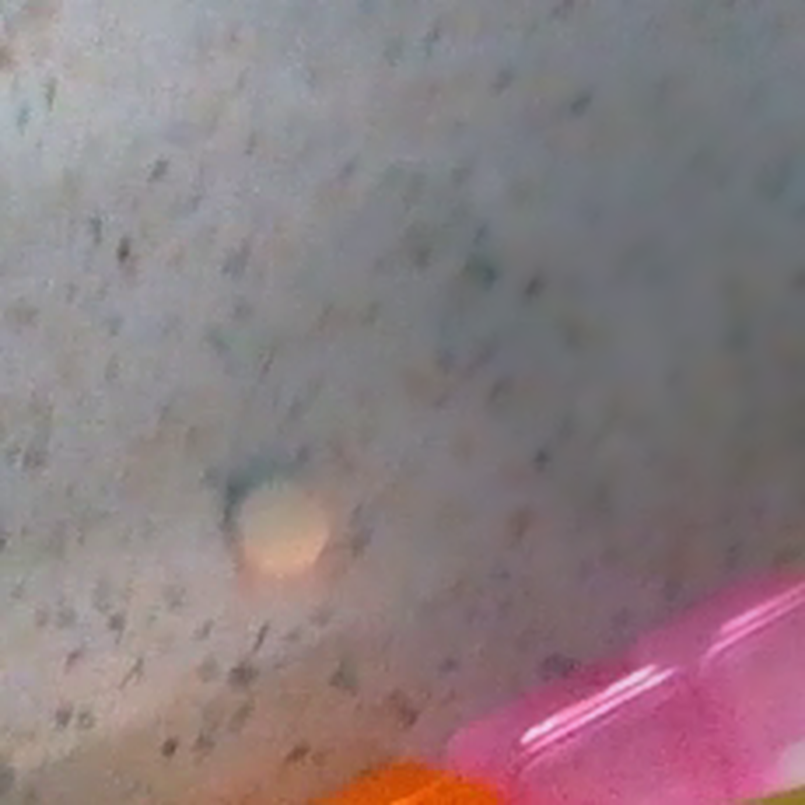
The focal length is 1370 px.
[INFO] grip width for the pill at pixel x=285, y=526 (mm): 12
